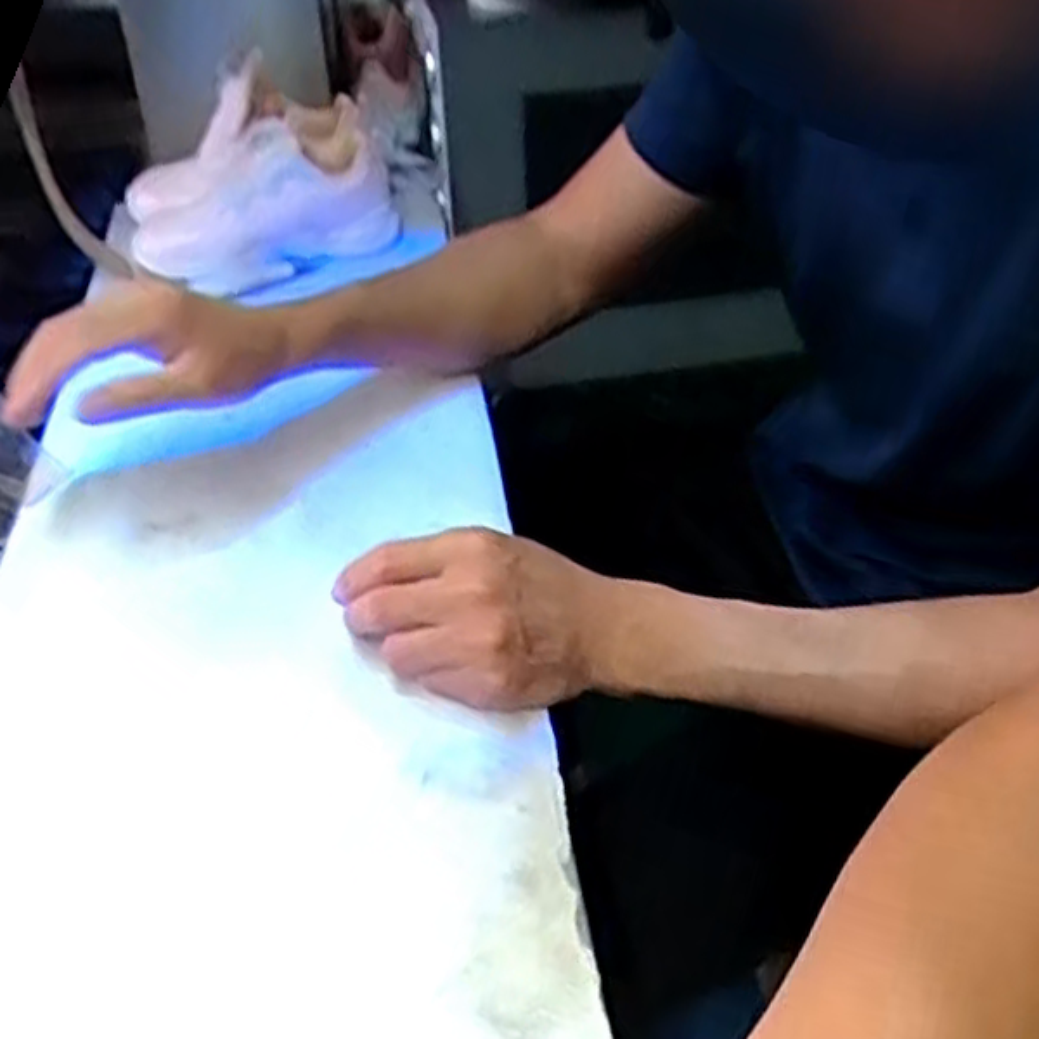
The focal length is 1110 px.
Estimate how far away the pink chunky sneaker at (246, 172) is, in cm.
91.8
